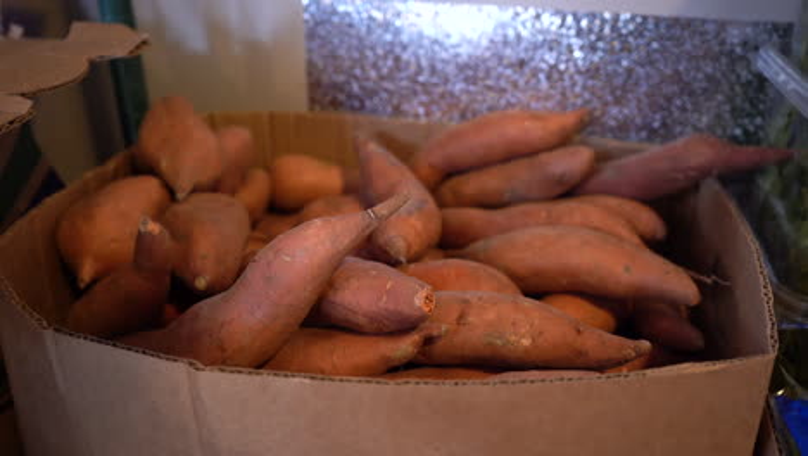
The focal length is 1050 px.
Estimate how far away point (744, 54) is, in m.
0.919
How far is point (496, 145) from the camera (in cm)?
87.7
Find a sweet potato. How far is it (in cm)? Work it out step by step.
Location: (265, 296)
Edges: (171, 354), (403, 199)
Size in pixels = √((403 - 171)² + (354 - 199)²) = 279 px
Real size ≈ 17.0 cm
Depth = focal length · real size / size in pixels = 1050 · 17.0 / 279 = 64.0 cm
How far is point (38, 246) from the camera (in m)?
0.765
